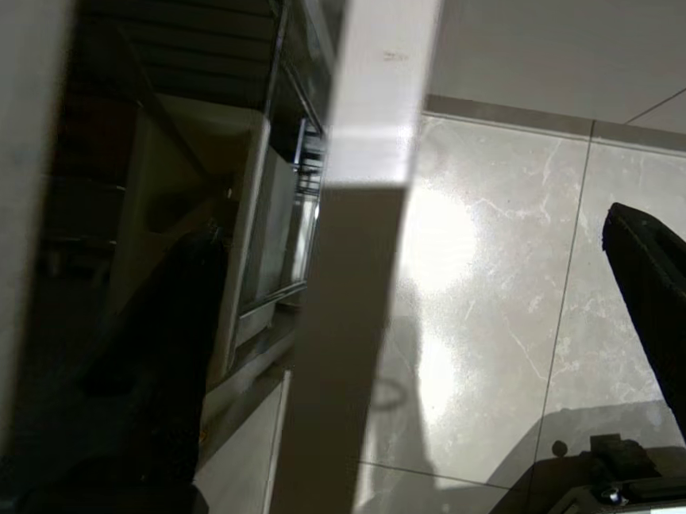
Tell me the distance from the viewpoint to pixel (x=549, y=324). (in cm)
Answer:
85.5 cm, roughly.
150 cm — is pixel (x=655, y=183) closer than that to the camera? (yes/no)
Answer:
Yes
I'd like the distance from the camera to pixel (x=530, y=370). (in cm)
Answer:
I'd say 85.7 cm.
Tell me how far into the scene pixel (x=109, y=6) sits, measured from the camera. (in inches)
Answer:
Pixel (x=109, y=6) sits about 14.0 in away.
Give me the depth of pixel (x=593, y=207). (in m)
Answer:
It's roughly 0.845 m from the lens.
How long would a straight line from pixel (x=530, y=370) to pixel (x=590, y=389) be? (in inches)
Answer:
I get 4.2 in.
